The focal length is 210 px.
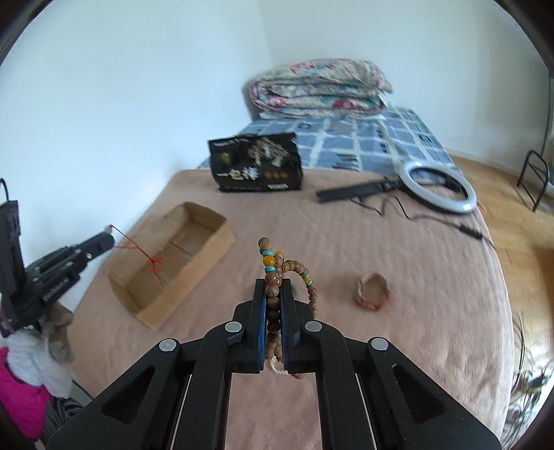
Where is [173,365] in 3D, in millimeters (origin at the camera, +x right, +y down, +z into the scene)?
(-34, 46, 56)

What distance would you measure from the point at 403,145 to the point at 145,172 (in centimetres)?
94.2

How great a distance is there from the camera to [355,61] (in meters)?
0.737

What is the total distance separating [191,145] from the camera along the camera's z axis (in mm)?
753

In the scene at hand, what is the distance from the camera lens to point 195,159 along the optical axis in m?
0.789

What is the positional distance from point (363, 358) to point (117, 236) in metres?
0.673

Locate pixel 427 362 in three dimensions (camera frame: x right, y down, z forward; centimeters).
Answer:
(22.0, 19.0, 20.0)

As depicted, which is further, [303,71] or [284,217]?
[303,71]

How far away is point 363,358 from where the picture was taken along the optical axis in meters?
0.063

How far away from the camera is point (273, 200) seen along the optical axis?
1.705 ft

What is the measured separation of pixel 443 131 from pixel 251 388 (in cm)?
180.7

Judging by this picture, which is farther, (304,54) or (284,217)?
(304,54)

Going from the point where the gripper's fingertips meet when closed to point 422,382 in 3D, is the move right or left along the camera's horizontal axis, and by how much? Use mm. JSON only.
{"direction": "right", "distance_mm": 46}

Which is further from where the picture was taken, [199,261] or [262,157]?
[262,157]

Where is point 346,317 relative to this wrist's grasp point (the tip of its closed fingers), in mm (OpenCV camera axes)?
(108, 94, 157)

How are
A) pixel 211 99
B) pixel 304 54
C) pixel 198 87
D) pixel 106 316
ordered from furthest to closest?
pixel 304 54, pixel 211 99, pixel 198 87, pixel 106 316

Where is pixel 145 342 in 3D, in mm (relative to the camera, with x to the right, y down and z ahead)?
(-234, 207, 297)

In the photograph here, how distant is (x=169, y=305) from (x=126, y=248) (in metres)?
0.290

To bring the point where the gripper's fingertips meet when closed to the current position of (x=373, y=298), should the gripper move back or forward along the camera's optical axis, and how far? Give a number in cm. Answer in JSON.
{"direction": "forward", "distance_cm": 16.7}

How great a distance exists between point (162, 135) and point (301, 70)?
2.397 ft

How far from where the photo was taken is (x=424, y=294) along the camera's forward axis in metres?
0.276

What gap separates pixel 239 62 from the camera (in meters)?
0.891

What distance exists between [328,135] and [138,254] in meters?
0.800

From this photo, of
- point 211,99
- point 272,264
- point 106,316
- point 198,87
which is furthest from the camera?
point 211,99

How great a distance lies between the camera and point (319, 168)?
615 mm

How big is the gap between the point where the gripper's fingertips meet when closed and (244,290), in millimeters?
239

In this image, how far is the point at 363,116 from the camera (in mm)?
919
